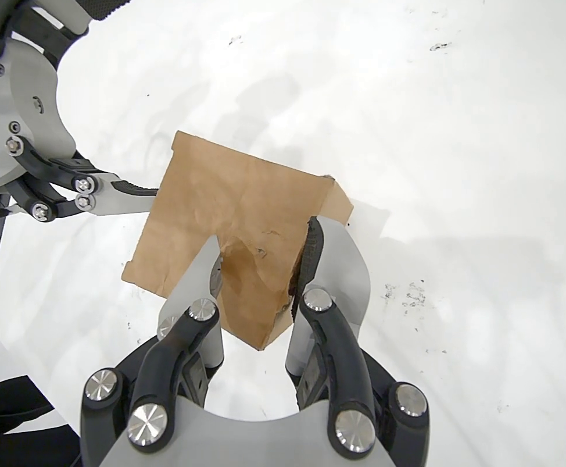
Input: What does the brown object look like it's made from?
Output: It looks like it's made of cardboard.
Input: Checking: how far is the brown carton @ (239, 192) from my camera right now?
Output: Depth: 12.7 cm.
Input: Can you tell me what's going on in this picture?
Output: Two robot grippers are reaching in around a brown cardboard object that sits on a scuffed white surface.
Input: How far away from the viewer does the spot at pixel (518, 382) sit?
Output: That's 15.2 cm.
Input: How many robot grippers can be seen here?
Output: Two
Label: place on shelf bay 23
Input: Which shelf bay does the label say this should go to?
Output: Bay 23
